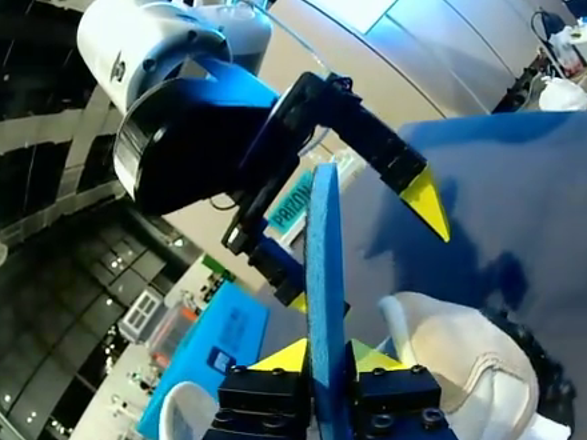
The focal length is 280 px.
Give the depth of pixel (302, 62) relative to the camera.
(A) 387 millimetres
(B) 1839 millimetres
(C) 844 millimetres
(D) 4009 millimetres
(B) 1839 millimetres
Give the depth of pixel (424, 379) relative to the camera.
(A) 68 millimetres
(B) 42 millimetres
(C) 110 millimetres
(A) 68 millimetres
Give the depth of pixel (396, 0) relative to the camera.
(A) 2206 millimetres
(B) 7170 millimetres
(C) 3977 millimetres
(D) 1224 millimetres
(D) 1224 millimetres
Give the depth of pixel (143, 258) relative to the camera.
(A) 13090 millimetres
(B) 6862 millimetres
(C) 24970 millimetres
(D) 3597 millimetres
(B) 6862 millimetres
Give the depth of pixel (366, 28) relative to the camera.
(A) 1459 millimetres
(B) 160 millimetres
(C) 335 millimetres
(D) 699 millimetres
(A) 1459 millimetres
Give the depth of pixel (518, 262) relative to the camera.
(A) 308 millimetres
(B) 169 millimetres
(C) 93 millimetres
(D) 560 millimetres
(B) 169 millimetres
